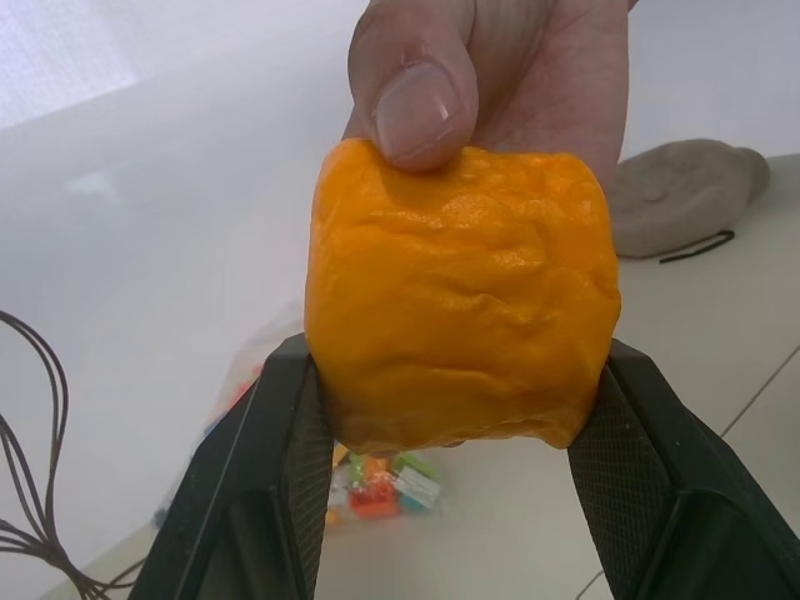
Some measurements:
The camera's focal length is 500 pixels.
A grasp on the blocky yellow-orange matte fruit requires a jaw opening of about 0.051 m.
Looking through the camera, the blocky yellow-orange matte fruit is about 0.075 m away.
